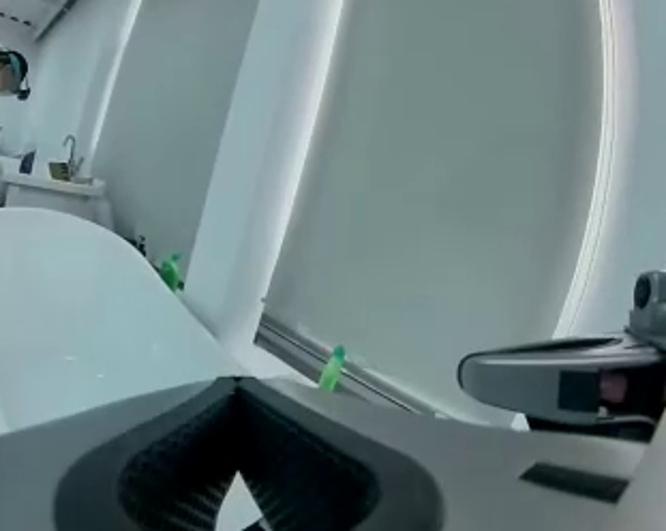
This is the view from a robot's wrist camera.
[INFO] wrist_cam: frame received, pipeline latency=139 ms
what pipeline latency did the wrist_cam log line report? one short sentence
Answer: The log reported a pipeline latency of 139 ms.
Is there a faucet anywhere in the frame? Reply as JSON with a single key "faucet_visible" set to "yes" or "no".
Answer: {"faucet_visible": "yes"}
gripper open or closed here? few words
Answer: Can't tell from this view
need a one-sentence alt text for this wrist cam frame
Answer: A tilted view over gray and black gripper hardware shows a smooth white curved surface, pale wall panels with bright edges, and small green objects.
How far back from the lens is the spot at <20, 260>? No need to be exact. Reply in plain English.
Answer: In camera coordinates, the spot at <20, 260> has a depth of 0.76 m.
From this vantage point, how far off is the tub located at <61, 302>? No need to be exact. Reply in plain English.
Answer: The camera is separated from the tub located at <61, 302> by 0.89 m.
